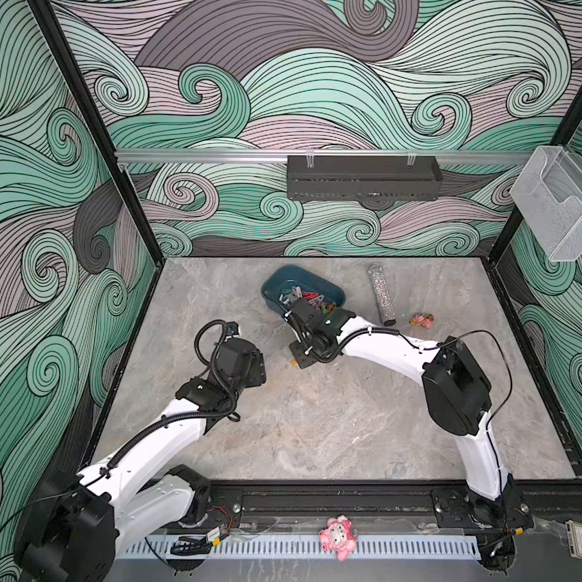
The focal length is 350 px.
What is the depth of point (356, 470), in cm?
80.4
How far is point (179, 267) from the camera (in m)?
1.210
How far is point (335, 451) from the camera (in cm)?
83.0
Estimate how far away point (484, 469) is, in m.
0.594
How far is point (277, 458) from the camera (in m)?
0.821
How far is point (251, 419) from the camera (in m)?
0.877
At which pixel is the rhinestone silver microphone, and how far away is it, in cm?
(375, 270), 114.4 cm
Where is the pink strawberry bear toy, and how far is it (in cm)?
(426, 320), 102.3 cm
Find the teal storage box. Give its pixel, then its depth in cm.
(278, 279), 110.4 cm
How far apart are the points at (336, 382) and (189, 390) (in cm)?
44.9
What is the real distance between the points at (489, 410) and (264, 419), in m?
0.526
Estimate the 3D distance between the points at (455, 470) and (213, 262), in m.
0.941
